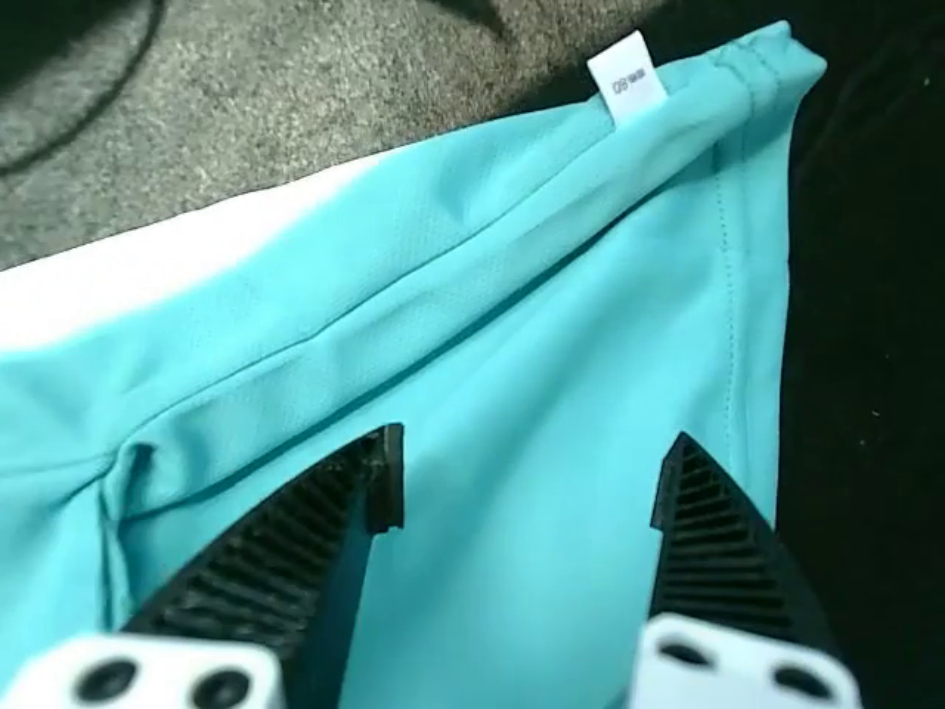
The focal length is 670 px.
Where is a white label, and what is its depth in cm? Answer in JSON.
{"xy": [626, 70], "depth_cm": 15.6}
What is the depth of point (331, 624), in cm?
9.4
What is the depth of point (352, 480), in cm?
11.4
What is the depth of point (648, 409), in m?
0.16
